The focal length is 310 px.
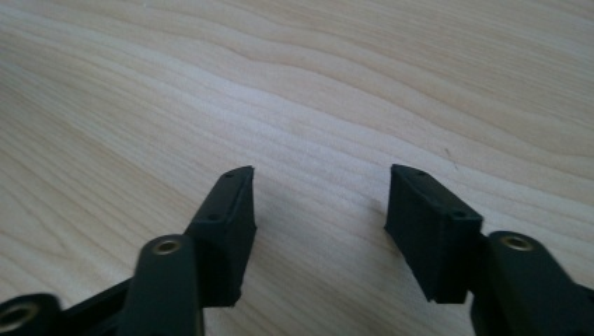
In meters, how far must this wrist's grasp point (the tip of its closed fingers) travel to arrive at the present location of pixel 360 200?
0.02

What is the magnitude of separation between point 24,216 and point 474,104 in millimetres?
190

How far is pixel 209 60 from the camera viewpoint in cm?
14.7

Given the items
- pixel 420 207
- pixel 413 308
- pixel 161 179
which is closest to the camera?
pixel 420 207

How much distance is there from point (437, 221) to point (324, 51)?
0.11 metres

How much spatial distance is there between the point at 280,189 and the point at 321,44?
0.08 m

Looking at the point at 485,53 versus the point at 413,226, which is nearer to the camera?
the point at 413,226

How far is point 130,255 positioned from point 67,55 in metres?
0.11

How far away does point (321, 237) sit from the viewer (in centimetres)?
11.1

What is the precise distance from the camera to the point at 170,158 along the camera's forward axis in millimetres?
125

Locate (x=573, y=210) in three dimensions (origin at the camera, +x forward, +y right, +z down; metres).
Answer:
(0.115, 0.105, 0.016)

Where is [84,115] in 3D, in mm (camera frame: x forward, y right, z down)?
(135, -94, -23)

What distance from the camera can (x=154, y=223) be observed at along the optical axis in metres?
0.11

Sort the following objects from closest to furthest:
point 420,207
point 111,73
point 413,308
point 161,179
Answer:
point 420,207 → point 413,308 → point 161,179 → point 111,73

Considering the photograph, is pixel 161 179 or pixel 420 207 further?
pixel 161 179

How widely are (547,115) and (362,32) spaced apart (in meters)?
0.09

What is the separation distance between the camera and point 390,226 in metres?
0.11

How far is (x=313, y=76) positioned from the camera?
0.467 ft

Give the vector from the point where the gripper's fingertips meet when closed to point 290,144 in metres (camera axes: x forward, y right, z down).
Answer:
(0.015, -0.011, -0.016)

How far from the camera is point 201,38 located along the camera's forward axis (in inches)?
6.03

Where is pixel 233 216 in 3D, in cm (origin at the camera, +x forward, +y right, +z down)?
(7.1, -1.5, 1.1)

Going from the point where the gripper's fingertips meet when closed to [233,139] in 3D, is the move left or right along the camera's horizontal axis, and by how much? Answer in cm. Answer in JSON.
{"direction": "left", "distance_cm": 3.5}

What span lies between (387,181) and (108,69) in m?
0.14

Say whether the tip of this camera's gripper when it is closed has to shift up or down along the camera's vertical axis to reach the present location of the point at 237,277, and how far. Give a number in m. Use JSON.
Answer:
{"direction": "down", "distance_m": 0.020}

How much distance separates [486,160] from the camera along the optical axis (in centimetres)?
12.4

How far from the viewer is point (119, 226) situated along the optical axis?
11.4 cm

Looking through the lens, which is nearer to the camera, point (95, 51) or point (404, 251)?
point (404, 251)
